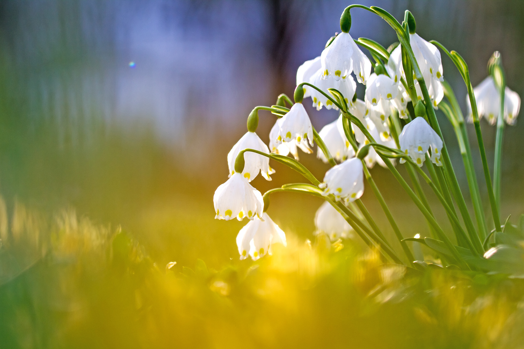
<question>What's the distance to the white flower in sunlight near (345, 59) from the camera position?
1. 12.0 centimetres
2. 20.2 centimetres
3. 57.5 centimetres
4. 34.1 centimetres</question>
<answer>2</answer>
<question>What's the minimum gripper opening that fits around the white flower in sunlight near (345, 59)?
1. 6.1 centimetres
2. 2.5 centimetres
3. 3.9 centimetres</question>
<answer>2</answer>
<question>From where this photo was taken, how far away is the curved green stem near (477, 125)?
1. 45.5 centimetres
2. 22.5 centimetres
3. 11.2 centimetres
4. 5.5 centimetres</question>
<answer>2</answer>
